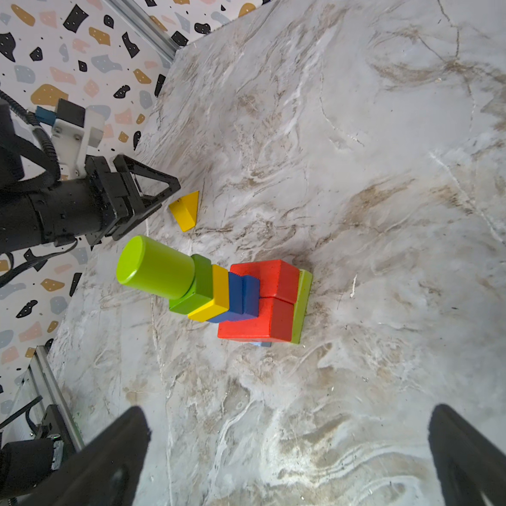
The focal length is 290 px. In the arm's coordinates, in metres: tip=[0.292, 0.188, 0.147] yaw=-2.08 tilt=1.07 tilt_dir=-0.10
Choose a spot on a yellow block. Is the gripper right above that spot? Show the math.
Yellow block: pixel (216, 307)
Where the gripper would land: (404, 413)
Offset right in the picture ≈ -0.092 m
Offset up in the picture ≈ 0.063 m
Picture right, in the arm's axes = (cos(yaw), sin(yaw)) = (cos(-2.08), sin(-2.08)) = (-0.487, -0.873)
Picture up, in the arm's axes = (-sin(yaw), cos(yaw)) = (0.873, -0.487)
Move = offset right × picture right + offset up × picture up = -0.092 × (-0.487, -0.873) + 0.063 × (0.873, -0.487) = (0.100, 0.050) m
Goal = tip + move = (0.292, 0.188) + (0.100, 0.050) = (0.392, 0.238) m
Length of the move = √(0.100² + 0.050²) = 0.112 m
Lined up (within 0.02 m)? 0.112 ≥ 0.02, so no
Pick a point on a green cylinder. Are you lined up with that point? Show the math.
Green cylinder: pixel (156, 269)
Where the gripper would land: (404, 413)
Offset right in the picture ≈ -0.092 m
Offset up in the picture ≈ 0.074 m
Picture right, in the arm's axes = (cos(yaw), sin(yaw)) = (cos(-2.08), sin(-2.08)) = (-0.487, -0.873)
Picture up, in the arm's axes = (-sin(yaw), cos(yaw)) = (0.873, -0.487)
Move = offset right × picture right + offset up × picture up = -0.092 × (-0.487, -0.873) + 0.074 × (0.873, -0.487) = (0.109, 0.044) m
Goal = tip + move = (0.292, 0.188) + (0.109, 0.044) = (0.401, 0.232) m
Length of the move = √(0.109² + 0.044²) = 0.118 m
Lined up (within 0.02 m)? 0.118 ≥ 0.02, so no
